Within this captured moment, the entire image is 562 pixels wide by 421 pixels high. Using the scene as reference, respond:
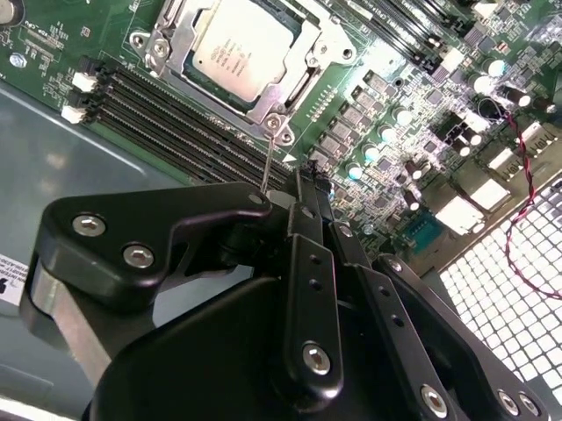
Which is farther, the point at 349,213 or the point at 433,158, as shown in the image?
the point at 349,213

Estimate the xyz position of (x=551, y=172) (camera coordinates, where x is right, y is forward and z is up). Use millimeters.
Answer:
(138, 174, 18)

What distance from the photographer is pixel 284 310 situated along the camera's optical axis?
0.242ft

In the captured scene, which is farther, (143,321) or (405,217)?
(405,217)

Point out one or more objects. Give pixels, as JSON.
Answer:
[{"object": "thin silver wire locking lever", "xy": [267, 169]}]

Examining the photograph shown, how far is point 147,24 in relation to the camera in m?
0.177

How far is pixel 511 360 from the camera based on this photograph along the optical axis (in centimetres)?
14.8

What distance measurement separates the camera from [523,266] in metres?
0.164

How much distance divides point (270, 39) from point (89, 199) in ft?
0.429

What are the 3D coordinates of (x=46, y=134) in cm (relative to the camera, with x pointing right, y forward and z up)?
(-12.7, 18.8, 4.1)

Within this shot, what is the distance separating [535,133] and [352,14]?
11.5 centimetres

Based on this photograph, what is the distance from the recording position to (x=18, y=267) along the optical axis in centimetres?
12.8

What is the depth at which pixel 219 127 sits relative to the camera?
0.665ft

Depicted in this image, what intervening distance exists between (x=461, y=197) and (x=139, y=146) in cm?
18.9

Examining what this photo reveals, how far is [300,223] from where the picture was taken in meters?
0.112

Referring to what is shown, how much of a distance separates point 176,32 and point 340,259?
0.141 meters

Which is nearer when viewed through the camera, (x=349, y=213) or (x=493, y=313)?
(x=493, y=313)

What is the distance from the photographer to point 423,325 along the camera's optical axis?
9.9 cm
